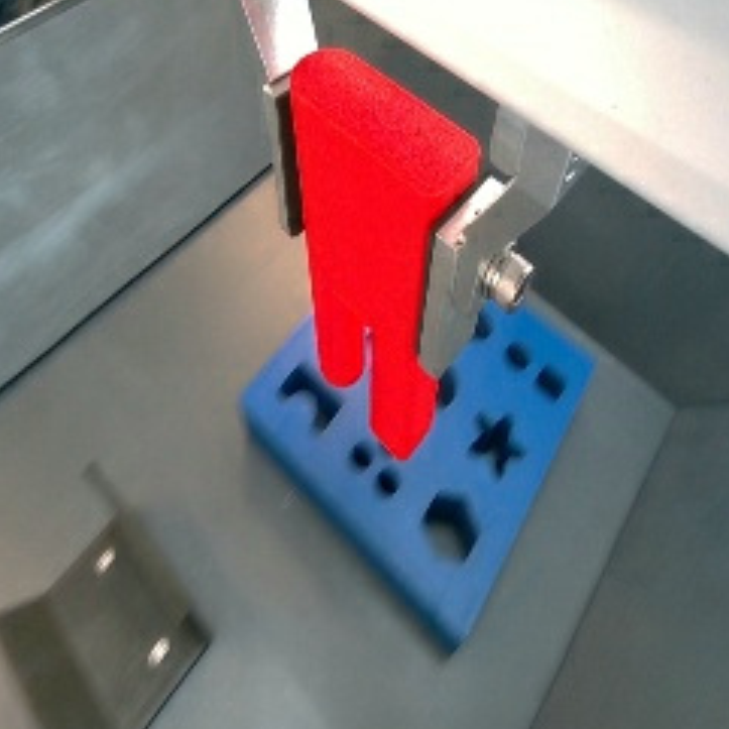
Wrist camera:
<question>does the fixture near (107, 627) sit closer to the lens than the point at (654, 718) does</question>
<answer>No.</answer>
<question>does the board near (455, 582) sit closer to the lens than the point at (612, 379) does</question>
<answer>Yes.</answer>
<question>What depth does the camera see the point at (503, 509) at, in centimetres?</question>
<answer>I'd estimate 36.9 cm.</answer>
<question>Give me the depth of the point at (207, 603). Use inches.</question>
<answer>Looks like 14.9 in.</answer>
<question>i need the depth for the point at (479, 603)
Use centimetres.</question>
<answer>Maybe 33.9 cm.</answer>
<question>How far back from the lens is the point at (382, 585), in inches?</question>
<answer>Around 15.3 in.</answer>
